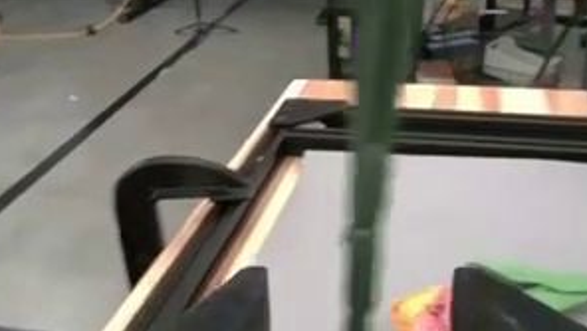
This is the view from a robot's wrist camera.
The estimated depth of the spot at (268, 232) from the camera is 17.5 inches.
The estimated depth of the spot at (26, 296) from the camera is 71.5 inches.
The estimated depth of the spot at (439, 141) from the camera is 21.0 inches.
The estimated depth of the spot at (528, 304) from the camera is 3.5 inches.
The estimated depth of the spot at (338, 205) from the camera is 18.5 inches.
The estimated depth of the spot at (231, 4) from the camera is 179.1 inches.
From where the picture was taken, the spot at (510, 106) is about 24.6 inches away.
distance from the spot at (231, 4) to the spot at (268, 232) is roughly 168.8 inches
